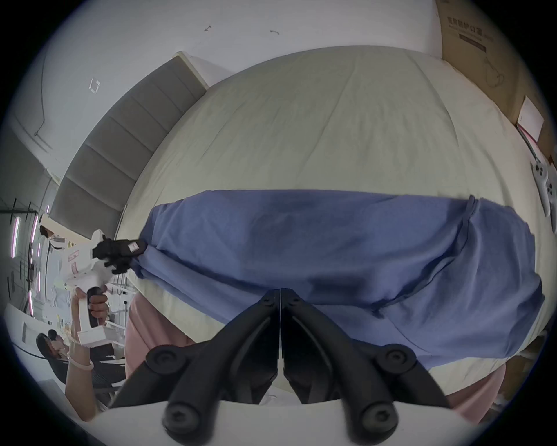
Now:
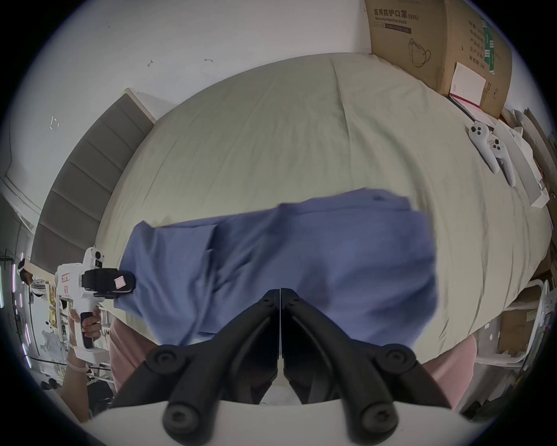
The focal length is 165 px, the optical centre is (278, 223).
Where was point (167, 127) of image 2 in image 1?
[226, 92]
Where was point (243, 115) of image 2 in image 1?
[333, 87]
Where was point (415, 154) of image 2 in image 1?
[505, 180]
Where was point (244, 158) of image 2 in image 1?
[351, 133]
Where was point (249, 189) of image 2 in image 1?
[366, 171]
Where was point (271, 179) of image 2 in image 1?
[392, 165]
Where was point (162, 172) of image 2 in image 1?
[225, 133]
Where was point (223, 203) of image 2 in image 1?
[330, 180]
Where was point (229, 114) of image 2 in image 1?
[312, 84]
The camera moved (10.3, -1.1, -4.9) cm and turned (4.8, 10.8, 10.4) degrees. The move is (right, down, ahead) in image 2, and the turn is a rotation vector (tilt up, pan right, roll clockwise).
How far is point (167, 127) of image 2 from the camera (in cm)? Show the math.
Same point in image 1: (226, 92)
Lens distortion: too large to triangulate
Depth by eye ≈ 58.1 cm
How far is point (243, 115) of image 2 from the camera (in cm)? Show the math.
Same point in image 1: (333, 87)
Lens distortion: too large to triangulate
Depth by eye ≈ 35.9 cm
